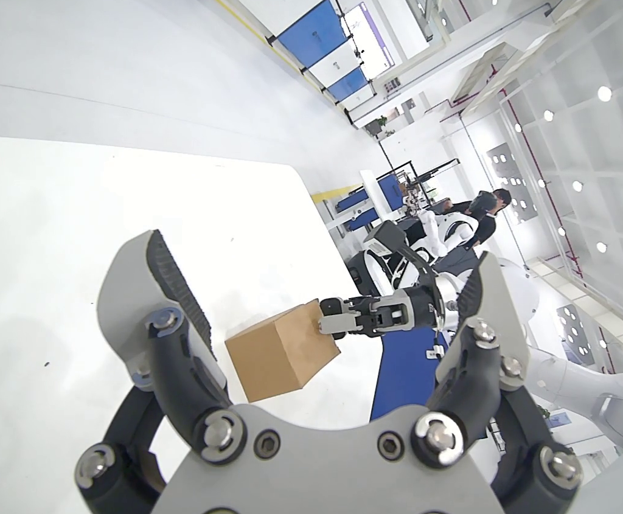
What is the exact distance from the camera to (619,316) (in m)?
5.01

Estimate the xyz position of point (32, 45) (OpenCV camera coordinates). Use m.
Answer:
(-1.083, -0.811, 1.034)

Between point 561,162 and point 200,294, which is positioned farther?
point 561,162

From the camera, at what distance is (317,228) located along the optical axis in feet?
2.62

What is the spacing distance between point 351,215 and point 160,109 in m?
1.62

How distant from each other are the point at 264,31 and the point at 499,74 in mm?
4403

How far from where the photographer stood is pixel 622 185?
13.065ft

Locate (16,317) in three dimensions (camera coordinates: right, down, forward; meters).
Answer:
(-0.208, 0.043, 0.204)

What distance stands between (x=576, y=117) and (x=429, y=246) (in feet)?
14.46

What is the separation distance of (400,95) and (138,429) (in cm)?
667.3

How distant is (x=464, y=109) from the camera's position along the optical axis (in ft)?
19.97

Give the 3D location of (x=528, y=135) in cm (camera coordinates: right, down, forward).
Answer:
(469.9, -261.9, 578.5)

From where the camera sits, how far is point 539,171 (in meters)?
5.84

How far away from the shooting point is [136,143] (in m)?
1.35

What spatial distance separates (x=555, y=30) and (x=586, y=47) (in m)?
0.49

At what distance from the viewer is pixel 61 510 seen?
0.18 meters

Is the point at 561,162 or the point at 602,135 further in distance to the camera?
the point at 561,162

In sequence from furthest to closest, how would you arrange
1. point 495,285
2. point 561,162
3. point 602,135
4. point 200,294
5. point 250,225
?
point 561,162, point 602,135, point 250,225, point 200,294, point 495,285

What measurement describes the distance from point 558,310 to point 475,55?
18.695ft

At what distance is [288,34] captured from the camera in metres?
4.12

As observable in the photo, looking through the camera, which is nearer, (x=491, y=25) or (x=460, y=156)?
(x=491, y=25)

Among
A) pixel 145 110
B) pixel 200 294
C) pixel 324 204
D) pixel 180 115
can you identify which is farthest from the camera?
pixel 324 204

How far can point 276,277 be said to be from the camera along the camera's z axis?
529mm
